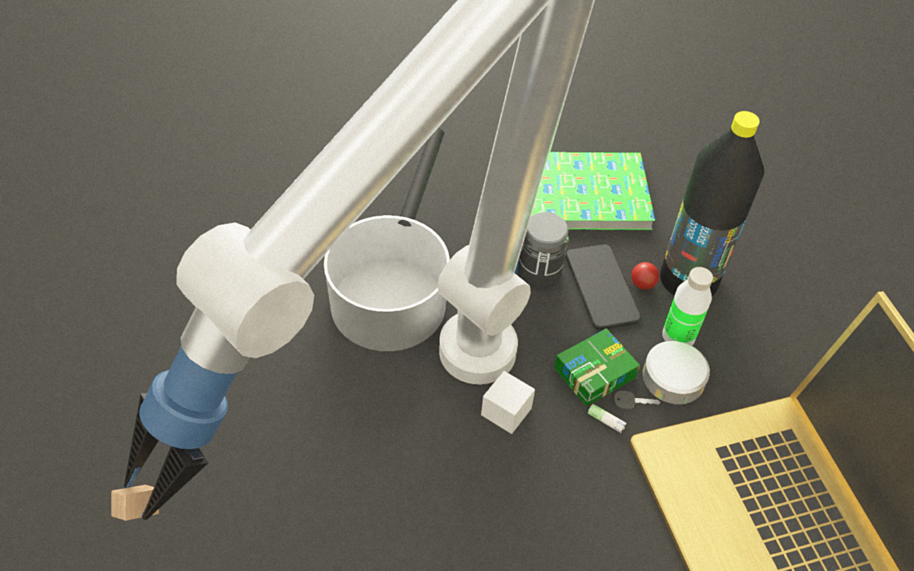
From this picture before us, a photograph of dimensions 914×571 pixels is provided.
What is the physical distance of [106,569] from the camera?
1098 mm

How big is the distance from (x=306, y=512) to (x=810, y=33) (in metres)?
1.321

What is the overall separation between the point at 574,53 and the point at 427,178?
1.534 feet

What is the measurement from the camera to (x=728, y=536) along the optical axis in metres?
1.141

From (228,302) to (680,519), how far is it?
2.153 feet

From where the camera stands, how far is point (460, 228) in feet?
4.779

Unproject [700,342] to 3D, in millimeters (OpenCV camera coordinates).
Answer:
(345, 80, 1337)

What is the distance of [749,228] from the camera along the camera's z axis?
4.855 ft

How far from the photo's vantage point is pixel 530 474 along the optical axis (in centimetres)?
119.6

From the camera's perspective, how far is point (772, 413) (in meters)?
1.253

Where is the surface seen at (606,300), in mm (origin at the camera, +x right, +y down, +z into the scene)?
(217, 21, 1368)

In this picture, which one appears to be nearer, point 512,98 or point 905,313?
point 512,98

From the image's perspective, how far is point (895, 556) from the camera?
111.7cm

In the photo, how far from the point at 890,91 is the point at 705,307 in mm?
739

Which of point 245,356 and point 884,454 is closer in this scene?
point 245,356

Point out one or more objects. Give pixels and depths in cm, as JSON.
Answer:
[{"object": "book", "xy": [596, 191], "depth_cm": 148.7}, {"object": "ball", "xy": [645, 275], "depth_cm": 136.4}]

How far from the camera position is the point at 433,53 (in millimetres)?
815

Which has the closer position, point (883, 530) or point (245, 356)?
point (245, 356)
